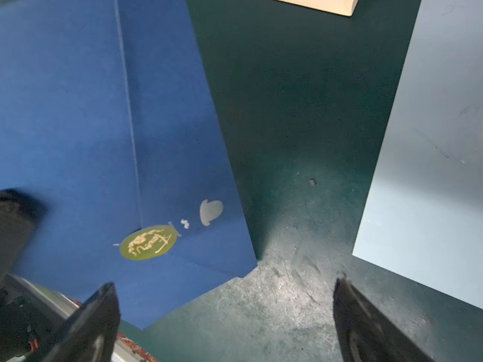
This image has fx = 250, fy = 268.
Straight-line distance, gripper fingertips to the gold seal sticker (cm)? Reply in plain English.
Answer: Distance from the claw tips to the gold seal sticker is estimated at 7 cm.
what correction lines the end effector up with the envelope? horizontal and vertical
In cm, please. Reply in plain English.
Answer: Aligning the claw with the envelope in the gripper frame takes 6 cm left and 6 cm up.
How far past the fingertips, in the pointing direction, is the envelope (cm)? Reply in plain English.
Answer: The remaining forward travel before the fingers are even with the envelope is 2 cm.
